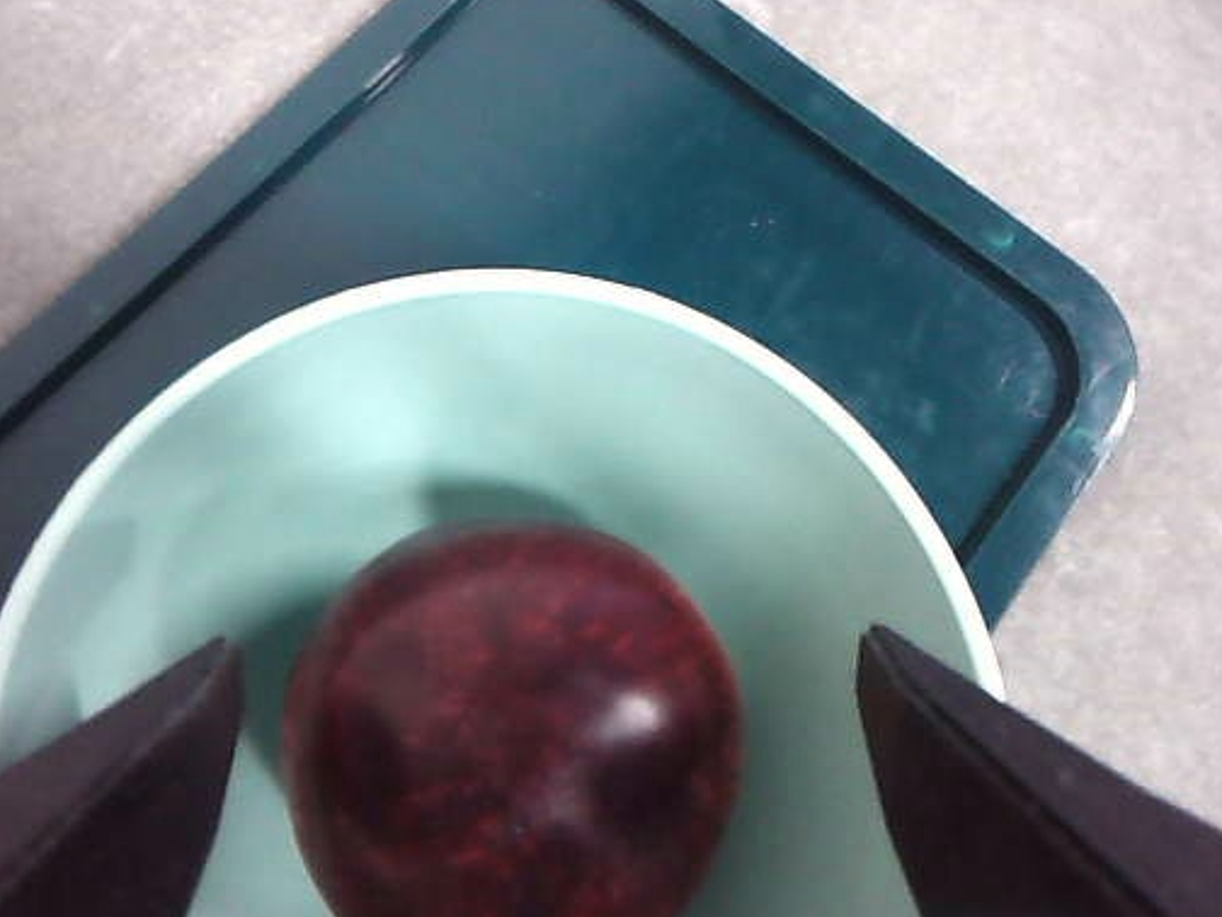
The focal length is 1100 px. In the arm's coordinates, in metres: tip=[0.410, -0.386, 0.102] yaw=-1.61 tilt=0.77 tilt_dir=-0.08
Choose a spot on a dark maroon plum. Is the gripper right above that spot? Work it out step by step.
Dark maroon plum: at (517, 738)
Where the gripper would land: (559, 678)
Error right in the picture ~ -0.005 m
Error up in the picture ~ -0.006 m
Picture right, in the arm's axes = (cos(yaw), sin(yaw)) = (cos(-1.61), sin(-1.61)) = (-0.039, -0.999)
Picture up, in the arm's axes = (-sin(yaw), cos(yaw)) = (0.999, -0.039)
Move = error right * picture right + error up * picture up = -0.005 * (-0.039, -0.999) + (-0.006) * (0.999, -0.039) = (-0.006, 0.005) m
New position = tip + move = (0.410, -0.386) + (-0.006, 0.005) = (0.404, -0.381) m
Length of the move = sqrt((-0.006)**2 + 0.005**2) = 0.008 m
Lined up (within 0.02 m)? 0.008 < 0.02, so yes
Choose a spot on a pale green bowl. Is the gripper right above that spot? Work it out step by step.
Pale green bowl: at (490, 386)
Where the gripper would land: (559, 678)
Error right in the picture ~ -0.009 m
Error up in the picture ~ 0.049 m
Picture right, in the arm's axes = (cos(yaw), sin(yaw)) = (cos(-1.61), sin(-1.61)) = (-0.039, -0.999)
Picture up, in the arm's axes = (-sin(yaw), cos(yaw)) = (0.999, -0.039)
Move = error right * picture right + error up * picture up = -0.009 * (-0.039, -0.999) + 0.049 * (0.999, -0.039) = (0.049, 0.007) m
New position = tip + move = (0.410, -0.386) + (0.049, 0.007) = (0.459, -0.379) m
Length of the move = sqrt(0.049**2 + 0.007**2) = 0.049 m
Lined up (within 0.02 m)? 0.049 >= 0.02, so no
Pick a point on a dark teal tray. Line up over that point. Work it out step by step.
Dark teal tray: at (731, 180)
Where the gripper would land: (559, 678)
Error right in the picture ~ 0.038 m
Error up in the picture ~ 0.109 m
Picture right, in the arm's axes = (cos(yaw), sin(yaw)) = (cos(-1.61), sin(-1.61)) = (-0.039, -0.999)
Picture up, in the arm's axes = (-sin(yaw), cos(yaw)) = (0.999, -0.039)
Move = error right * picture right + error up * picture up = 0.038 * (-0.039, -0.999) + 0.109 * (0.999, -0.039) = (0.107, -0.042) m
New position = tip + move = (0.410, -0.386) + (0.107, -0.042) = (0.517, -0.428) m
Length of the move = sqrt(0.107**2 + (-0.042)**2) = 0.115 m
Already lined up (within 0.02 m)? 0.115 >= 0.02, so no
